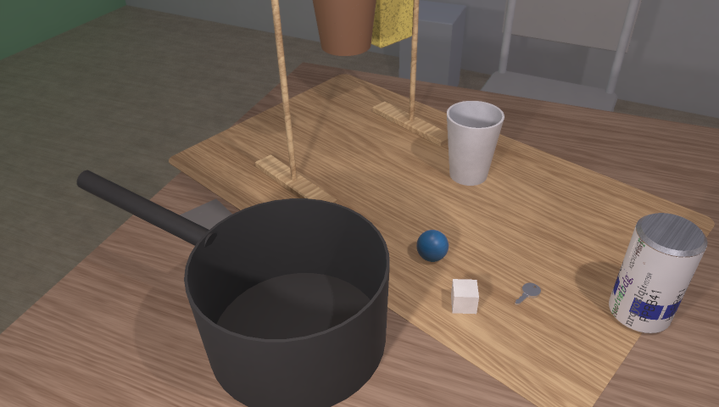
(1) Which is further off, the spot at pixel (690, 215) or the pot at (280, 295)?
A) the spot at pixel (690, 215) B) the pot at (280, 295)
Solution: A
(2) How far does the cube at (465, 296) lie from the point of view of this shot?
A) 64.7 cm B) 41.0 cm
Solution: A
(3) What's the camera's distance to the ball at (432, 245)?
A) 70.4 cm B) 46.0 cm C) 30.1 cm D) 107.7 cm
Solution: A
(4) Compute the depth of the spot at pixel (36, 264) in camera coordinates.
A) 51.0 cm B) 102.4 cm C) 25.4 cm D) 205.4 cm
Solution: D
(5) Please give distance of the ball at (432, 245) from the cube at (465, 296).
A) 2.0 cm B) 4.1 cm C) 8.3 cm
Solution: C
